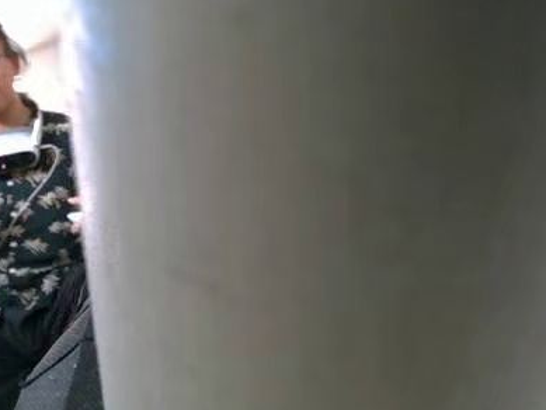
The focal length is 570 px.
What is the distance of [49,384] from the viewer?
6.8 centimetres

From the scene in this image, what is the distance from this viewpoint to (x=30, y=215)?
102.6 cm

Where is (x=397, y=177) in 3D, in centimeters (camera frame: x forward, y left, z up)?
(4.5, -0.9, 0.2)

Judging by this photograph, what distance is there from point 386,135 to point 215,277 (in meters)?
0.019

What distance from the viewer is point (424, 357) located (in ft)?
0.170

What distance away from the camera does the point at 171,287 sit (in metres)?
0.052

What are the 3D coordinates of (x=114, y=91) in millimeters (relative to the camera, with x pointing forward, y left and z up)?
(49, 14, 10)

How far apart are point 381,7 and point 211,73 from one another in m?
0.013

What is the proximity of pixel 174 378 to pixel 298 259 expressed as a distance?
0.019 m

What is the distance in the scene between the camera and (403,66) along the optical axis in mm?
42

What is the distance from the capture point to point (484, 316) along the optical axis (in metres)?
0.051

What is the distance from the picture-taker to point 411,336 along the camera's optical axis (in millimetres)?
51

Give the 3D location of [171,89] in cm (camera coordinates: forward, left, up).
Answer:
(4.5, 0.8, 0.9)

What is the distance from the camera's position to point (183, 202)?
4.9cm

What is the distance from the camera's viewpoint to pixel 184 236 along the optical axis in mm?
50

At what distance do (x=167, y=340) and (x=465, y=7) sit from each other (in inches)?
1.51

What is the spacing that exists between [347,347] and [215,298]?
0.040 ft
